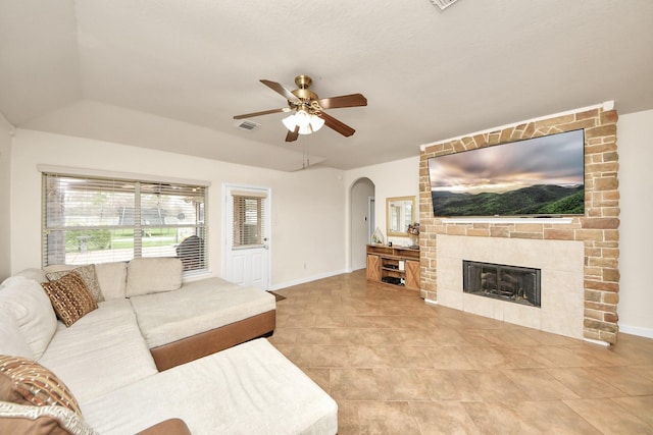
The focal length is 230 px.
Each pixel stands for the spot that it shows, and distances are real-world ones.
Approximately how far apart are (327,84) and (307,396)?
7.53 feet

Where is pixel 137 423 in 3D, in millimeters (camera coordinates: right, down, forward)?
(-839, 914, 1024)

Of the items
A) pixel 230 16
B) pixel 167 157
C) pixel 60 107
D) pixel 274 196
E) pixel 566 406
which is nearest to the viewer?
pixel 230 16

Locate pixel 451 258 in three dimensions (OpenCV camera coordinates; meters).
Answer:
(1.96, 0.64, 3.63)

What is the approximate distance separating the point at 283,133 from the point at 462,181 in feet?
8.98

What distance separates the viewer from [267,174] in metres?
4.46

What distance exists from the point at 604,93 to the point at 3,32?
4.76 m

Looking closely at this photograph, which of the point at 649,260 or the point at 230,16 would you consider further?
the point at 649,260

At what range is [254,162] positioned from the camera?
411 cm

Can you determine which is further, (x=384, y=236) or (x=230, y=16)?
(x=384, y=236)

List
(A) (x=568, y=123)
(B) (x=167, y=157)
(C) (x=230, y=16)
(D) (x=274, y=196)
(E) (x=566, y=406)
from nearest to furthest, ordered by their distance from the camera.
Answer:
1. (C) (x=230, y=16)
2. (E) (x=566, y=406)
3. (A) (x=568, y=123)
4. (B) (x=167, y=157)
5. (D) (x=274, y=196)

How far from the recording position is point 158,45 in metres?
1.61

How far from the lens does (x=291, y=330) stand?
9.40ft

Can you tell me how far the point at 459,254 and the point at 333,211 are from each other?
2.92 m

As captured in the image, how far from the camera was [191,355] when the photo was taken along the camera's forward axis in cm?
216

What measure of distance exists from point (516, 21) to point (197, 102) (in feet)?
8.88

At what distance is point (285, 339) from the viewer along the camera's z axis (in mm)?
2650

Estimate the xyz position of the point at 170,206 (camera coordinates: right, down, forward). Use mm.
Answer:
(-2364, -171, 3512)

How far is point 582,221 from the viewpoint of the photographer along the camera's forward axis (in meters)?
2.68

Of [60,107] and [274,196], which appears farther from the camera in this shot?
[274,196]

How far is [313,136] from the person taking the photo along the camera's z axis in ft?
11.1

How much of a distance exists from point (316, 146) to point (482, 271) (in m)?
3.17

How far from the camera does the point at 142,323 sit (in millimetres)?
2078
